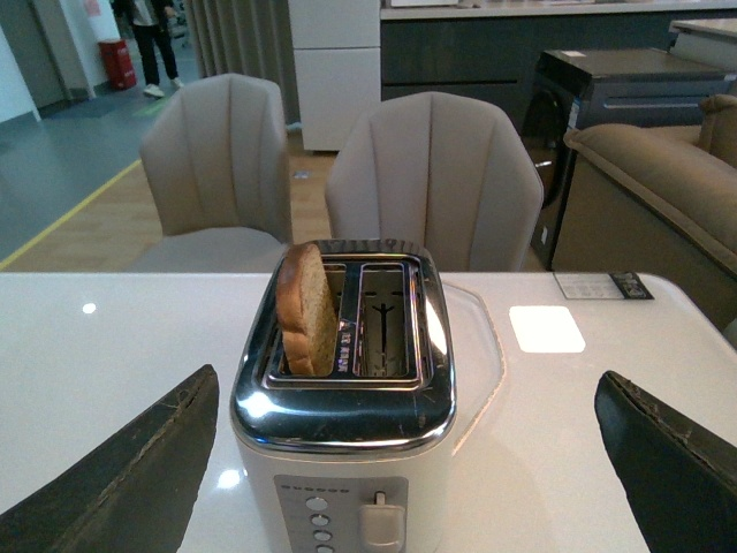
The distance from the toaster at (x=347, y=426) to the bread at (x=306, y=307) is 0.101 meters.
The bread at (x=306, y=307) is at a depth of 0.341 meters.
As the crow flies, the spot at (x=510, y=322) to the spot at (x=264, y=191) is 0.928 meters.
Of the spot at (x=76, y=506) and the toaster at (x=347, y=426), nearest the camera position is the spot at (x=76, y=506).
